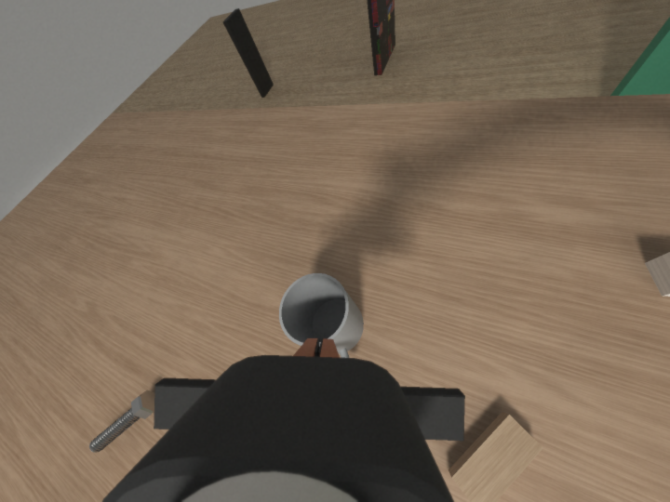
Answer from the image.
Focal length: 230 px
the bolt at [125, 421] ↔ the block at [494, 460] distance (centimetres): 45.5
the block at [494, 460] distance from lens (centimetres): 21.7
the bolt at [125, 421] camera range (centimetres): 32.1
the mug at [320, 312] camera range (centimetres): 34.0
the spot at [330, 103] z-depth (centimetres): 204.4
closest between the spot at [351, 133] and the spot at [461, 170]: spot at [461, 170]
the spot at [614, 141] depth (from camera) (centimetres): 34.7
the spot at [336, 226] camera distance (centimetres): 40.7
